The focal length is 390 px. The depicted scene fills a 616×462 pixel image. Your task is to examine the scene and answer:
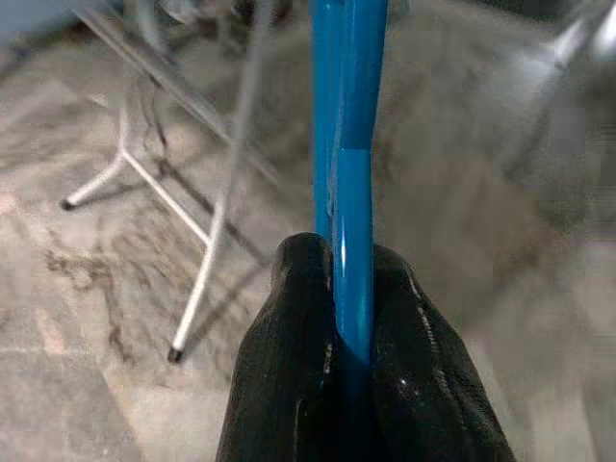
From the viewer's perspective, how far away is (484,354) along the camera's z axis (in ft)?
2.700

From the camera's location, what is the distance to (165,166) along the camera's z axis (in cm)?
111.4

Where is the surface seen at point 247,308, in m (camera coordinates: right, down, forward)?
(-0.140, 0.174, 0.868)

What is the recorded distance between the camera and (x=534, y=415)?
29.77 inches

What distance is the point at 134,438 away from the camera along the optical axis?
732mm

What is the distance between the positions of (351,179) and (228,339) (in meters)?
0.819

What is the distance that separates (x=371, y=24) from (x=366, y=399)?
6.0 centimetres

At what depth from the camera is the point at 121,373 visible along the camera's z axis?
797 mm

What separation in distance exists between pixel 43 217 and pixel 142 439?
650 millimetres

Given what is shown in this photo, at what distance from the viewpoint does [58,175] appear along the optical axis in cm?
111.0

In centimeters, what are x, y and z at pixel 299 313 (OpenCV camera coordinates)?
(-0.2, 1.3, 6.3)

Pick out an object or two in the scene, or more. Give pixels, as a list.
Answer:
- blue hanger (348, 192)

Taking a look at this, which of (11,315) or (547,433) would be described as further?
(11,315)

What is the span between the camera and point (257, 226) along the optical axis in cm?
99.3

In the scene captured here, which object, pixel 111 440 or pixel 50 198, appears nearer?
pixel 111 440

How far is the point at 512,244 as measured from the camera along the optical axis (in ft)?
3.173

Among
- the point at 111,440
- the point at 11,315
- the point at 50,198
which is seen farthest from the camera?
the point at 50,198

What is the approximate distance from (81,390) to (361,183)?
0.917 metres
